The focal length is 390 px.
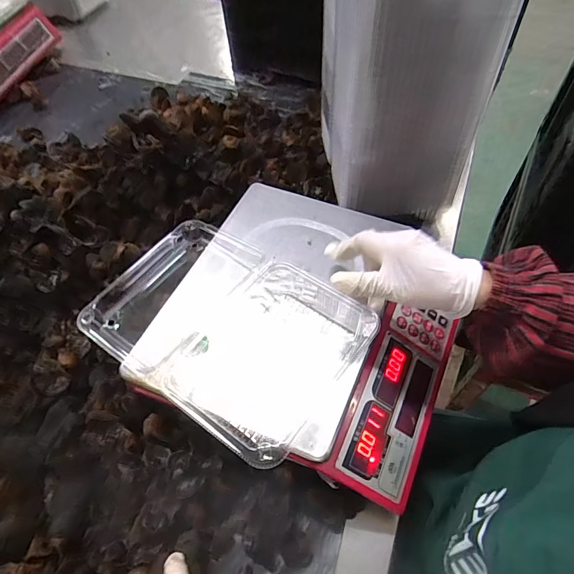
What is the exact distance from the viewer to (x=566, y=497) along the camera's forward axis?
0.221 meters

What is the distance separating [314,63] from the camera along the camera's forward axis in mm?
883

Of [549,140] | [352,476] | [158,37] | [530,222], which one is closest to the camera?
[352,476]

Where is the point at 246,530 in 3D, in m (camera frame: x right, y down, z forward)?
(-0.039, 0.245, 0.377)

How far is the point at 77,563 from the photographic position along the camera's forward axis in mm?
354

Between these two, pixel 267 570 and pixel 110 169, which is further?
pixel 110 169

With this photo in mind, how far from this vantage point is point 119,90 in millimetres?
942

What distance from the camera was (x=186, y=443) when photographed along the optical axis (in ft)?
1.320

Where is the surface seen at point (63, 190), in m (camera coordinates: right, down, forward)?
(-0.294, -0.124, 0.560)

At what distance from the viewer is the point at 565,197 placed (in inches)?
17.98

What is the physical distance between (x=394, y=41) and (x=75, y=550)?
2.017ft

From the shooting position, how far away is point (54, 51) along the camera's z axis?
1120 millimetres

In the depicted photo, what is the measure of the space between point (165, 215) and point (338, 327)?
344mm

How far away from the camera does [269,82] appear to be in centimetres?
93.8

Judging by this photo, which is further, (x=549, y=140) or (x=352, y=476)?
(x=549, y=140)

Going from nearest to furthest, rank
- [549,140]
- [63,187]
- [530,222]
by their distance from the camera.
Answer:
[530,222]
[63,187]
[549,140]

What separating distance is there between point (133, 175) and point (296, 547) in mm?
522

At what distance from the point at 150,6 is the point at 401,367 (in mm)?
1401

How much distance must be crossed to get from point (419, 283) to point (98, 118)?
861 mm

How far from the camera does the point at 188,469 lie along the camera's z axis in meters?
0.389

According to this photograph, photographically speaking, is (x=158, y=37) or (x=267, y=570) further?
(x=158, y=37)

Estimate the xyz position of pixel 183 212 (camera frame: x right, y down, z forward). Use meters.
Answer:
(-0.153, -0.109, 0.621)

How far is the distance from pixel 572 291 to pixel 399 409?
0.191 metres
